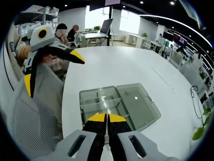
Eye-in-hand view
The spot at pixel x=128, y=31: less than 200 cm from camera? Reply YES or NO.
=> NO
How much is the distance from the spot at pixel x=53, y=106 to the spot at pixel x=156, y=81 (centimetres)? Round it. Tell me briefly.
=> Somewhere around 51 cm.
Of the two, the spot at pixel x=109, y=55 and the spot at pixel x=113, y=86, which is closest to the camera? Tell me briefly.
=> It looks like the spot at pixel x=113, y=86 is nearer.
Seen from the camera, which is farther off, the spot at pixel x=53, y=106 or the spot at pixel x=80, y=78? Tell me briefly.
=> The spot at pixel x=80, y=78.
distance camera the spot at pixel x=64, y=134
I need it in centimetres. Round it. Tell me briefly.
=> About 13 cm from the camera.
